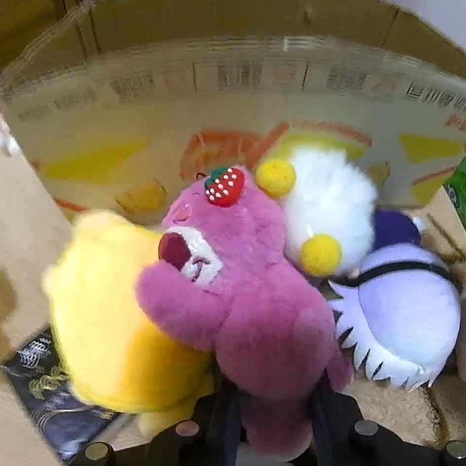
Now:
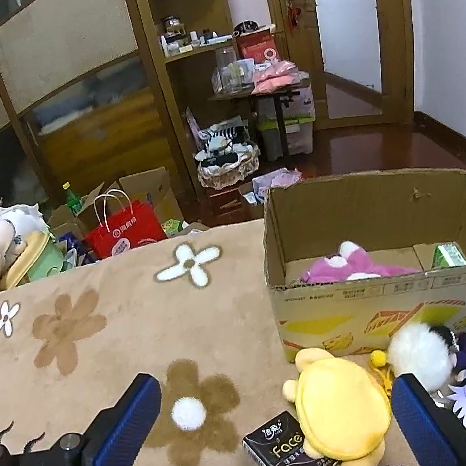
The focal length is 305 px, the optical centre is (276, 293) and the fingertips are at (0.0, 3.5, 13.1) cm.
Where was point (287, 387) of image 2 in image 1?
[48, 280]
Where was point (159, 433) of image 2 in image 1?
out of view
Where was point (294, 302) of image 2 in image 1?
[35, 119]
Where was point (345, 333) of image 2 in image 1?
[146, 179]
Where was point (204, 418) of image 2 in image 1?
out of view
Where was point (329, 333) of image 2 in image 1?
[116, 179]
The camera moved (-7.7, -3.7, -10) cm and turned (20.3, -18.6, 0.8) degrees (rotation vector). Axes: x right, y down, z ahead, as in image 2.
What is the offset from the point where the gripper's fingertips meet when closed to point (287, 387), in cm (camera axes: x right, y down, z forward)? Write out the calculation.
Match in image 1: (48, 280)
Lens distortion: too large to triangulate
Estimated depth ≈ 23.7 cm
Right of the camera ≈ 0.9 cm
Down from the camera ≈ 7.6 cm
From the fingertips = (right, down, depth) − fingertips = (0.9, 7.6, 23.7) − (0.0, 3.5, 13.1) = (0.9, 4.1, 10.6) cm
Between the fingers? no
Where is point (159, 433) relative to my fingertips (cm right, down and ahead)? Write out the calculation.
Match in image 1: out of view, so can't triangulate
Estimated depth ≈ 25.6 cm
Right of the camera ≈ -11.2 cm
Down from the camera ≈ 13.6 cm
From the fingertips = (right, down, depth) − fingertips = (-11.2, 13.6, 25.6) − (0.0, 3.5, 13.1) = (-11.2, 10.1, 12.5) cm
Between the fingers? no
